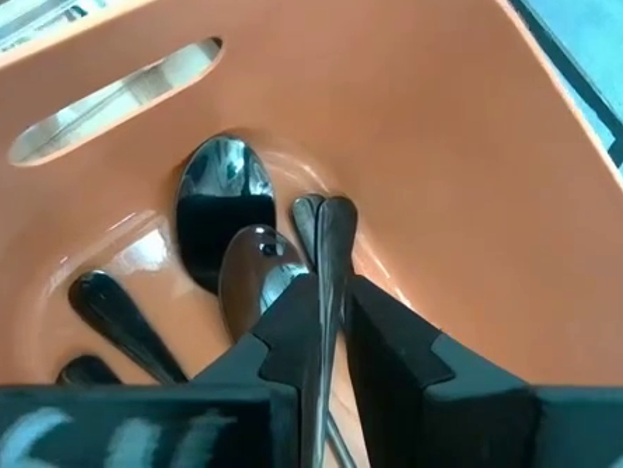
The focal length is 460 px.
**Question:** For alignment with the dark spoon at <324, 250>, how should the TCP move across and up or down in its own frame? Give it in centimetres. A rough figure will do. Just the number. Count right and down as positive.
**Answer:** 1, 3

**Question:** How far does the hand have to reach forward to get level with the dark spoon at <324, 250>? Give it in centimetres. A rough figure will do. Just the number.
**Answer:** 9

